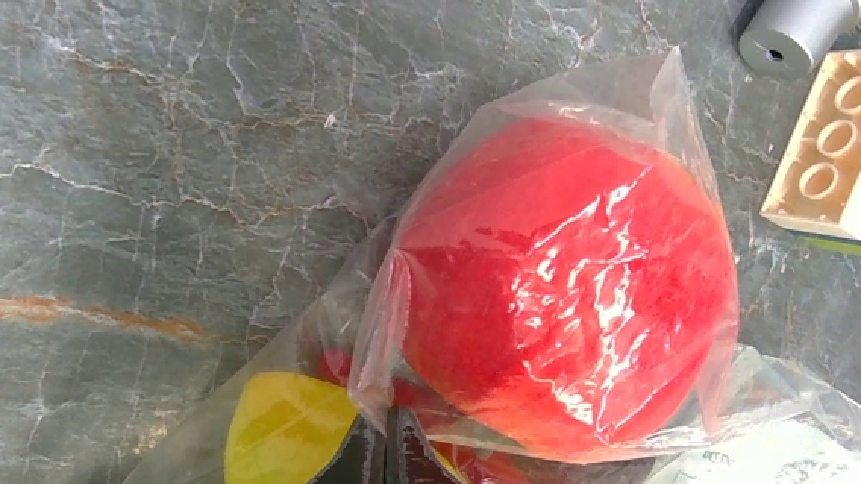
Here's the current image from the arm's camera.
What does the red fruit at [561, 257] measure across?
[A] 34.0cm [B] 12.1cm [C] 7.2cm [D] 20.3cm
Answer: C
